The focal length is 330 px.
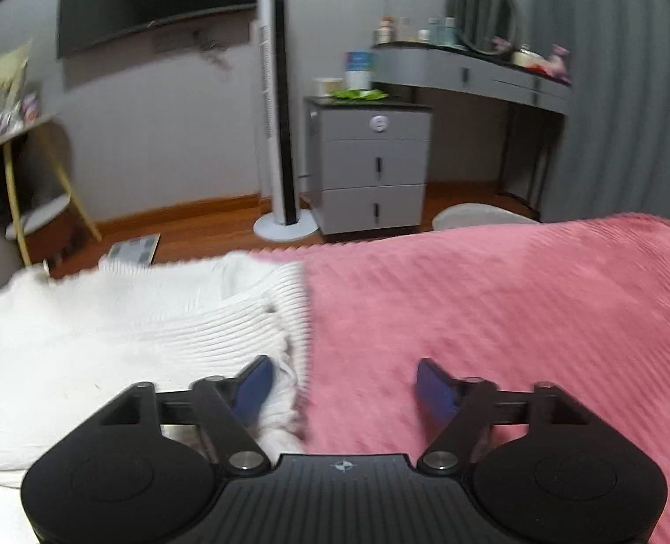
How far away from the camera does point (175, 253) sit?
1.24m

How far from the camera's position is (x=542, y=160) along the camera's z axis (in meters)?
1.37

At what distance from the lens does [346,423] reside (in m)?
0.14

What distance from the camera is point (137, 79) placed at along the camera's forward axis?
1079 mm

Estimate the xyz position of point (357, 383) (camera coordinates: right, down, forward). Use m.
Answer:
(0.011, 0.056, 0.160)

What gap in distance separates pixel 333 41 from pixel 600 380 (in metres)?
1.44

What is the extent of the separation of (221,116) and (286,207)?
21.13 inches

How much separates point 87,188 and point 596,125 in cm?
237.0

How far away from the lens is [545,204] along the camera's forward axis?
1357mm

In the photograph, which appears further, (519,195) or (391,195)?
(519,195)

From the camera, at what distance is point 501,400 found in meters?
0.08

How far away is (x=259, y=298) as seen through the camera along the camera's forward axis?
182 mm

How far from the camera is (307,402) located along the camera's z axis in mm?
152

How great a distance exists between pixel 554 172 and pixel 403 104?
0.84 m

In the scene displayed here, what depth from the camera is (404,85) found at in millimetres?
1028

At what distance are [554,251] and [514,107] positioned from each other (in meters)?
1.66

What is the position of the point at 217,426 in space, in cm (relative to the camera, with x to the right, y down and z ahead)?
(-2.8, 3.6, 6.8)

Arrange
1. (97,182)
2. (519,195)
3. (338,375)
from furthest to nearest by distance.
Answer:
(519,195)
(97,182)
(338,375)

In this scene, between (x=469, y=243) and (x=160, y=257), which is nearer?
(x=469, y=243)

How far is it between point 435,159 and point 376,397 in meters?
1.62

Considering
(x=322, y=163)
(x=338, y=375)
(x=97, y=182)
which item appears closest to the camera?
(x=338, y=375)

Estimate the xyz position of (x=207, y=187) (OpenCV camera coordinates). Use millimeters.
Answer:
(-610, -409, 1461)
